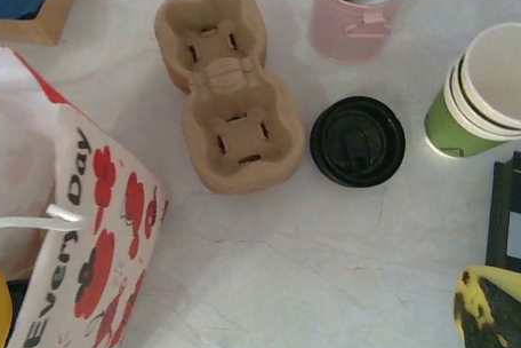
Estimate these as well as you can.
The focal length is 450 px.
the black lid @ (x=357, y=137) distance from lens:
458 millimetres
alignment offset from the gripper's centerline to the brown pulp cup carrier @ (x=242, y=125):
right 17 millimetres, down 133 millimetres
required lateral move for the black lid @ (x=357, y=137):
right
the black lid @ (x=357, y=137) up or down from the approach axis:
down
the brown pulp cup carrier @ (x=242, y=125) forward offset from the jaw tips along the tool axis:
341 millimetres
